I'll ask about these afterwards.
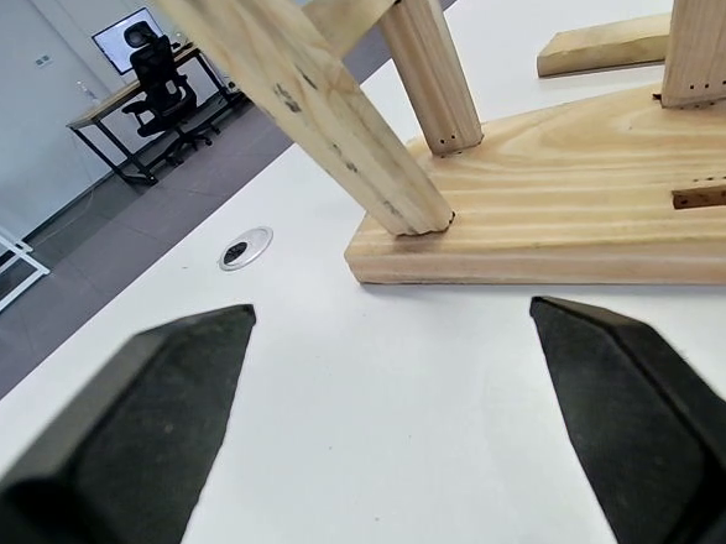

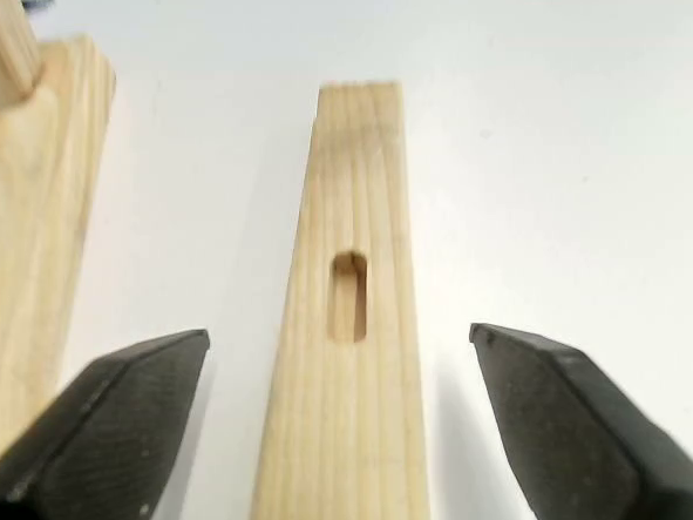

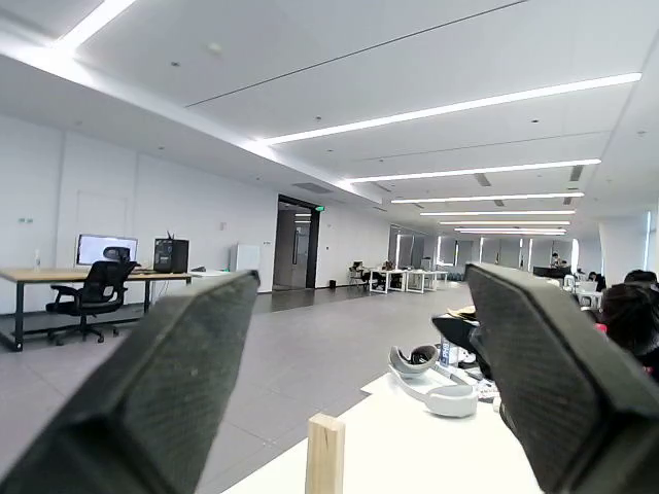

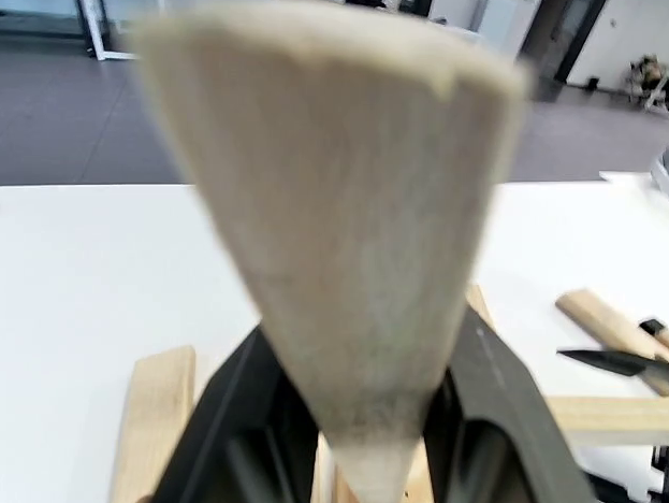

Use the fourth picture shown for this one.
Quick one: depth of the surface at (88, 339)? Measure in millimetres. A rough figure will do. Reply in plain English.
The camera is separated from the surface at (88, 339) by 254 mm.
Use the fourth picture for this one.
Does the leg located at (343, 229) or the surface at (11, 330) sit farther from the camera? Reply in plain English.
Comparing how far the leg located at (343, 229) and the surface at (11, 330) are from the camera, the farther is the surface at (11, 330).
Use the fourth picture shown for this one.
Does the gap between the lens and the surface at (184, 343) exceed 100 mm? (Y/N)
Y.
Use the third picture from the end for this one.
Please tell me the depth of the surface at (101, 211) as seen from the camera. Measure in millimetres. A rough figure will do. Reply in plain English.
The surface at (101, 211) has a depth from the camera of 166 mm.
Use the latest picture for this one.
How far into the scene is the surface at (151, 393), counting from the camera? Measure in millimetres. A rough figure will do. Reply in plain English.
Relative to the camera, the surface at (151, 393) sits at a depth of 226 mm.
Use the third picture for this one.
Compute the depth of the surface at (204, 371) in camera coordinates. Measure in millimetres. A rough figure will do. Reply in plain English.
The scene depth at the surface at (204, 371) is 67 mm.
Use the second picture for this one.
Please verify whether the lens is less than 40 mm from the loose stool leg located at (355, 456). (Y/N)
N.
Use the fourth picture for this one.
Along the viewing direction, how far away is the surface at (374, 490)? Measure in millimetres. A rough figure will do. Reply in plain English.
By my estimate, the surface at (374, 490) is 85 mm from the camera.
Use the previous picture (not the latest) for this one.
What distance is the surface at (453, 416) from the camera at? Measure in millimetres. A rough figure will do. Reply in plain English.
From the lens, the surface at (453, 416) is about 753 mm away.
